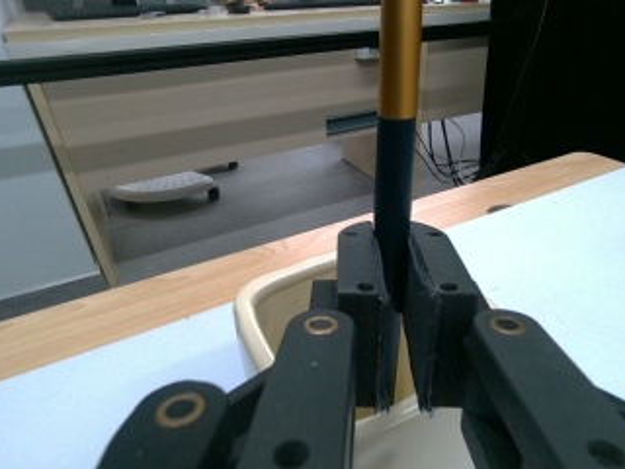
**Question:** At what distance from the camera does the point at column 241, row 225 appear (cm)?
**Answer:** approximately 166.1 centimetres

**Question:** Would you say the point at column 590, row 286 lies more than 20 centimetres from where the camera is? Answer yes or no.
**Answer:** yes

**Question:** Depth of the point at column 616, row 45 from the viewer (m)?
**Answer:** approximately 1.141 metres

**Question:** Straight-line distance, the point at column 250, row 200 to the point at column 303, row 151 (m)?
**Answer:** approximately 0.600 metres

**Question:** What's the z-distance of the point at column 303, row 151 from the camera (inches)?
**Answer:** approximately 91.2 inches

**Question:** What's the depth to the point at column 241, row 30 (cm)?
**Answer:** approximately 113.0 centimetres

